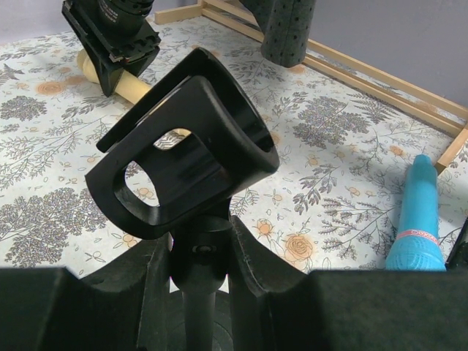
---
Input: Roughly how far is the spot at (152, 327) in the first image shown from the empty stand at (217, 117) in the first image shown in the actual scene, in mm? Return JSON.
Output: {"value_mm": 51}
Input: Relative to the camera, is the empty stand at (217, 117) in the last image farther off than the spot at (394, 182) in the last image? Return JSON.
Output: {"value": false}
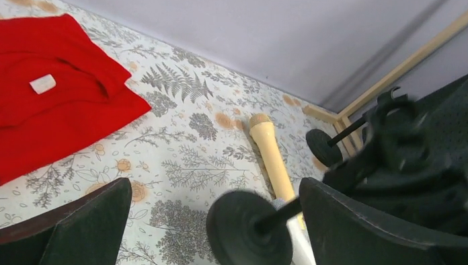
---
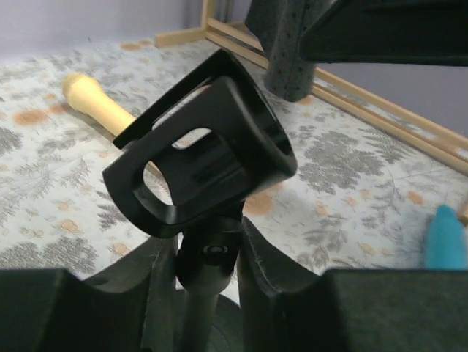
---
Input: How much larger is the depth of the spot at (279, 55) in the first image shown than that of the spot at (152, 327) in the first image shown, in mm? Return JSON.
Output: {"value_mm": 368}
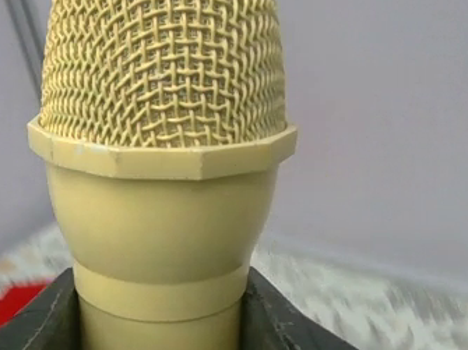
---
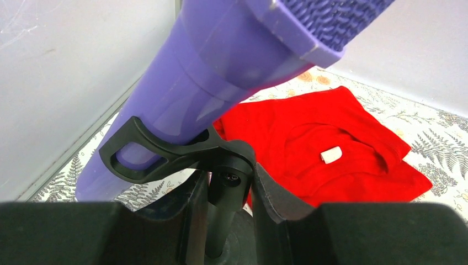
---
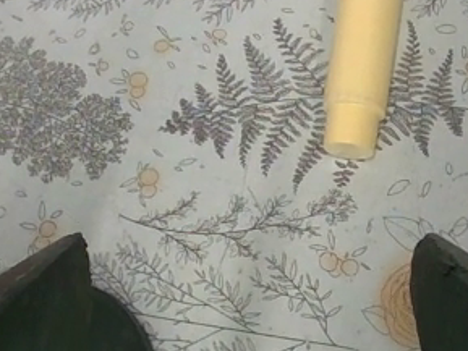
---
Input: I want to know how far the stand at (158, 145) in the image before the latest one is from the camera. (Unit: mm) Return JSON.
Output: {"value_mm": 100}
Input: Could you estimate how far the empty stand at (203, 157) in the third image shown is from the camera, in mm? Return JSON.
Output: {"value_mm": 82}
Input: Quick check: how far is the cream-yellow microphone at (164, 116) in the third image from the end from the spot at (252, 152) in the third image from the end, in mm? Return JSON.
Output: {"value_mm": 16}
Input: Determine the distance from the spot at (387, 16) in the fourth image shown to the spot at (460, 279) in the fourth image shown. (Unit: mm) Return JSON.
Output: {"value_mm": 268}
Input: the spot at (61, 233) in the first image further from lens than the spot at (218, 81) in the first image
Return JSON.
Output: {"value": true}
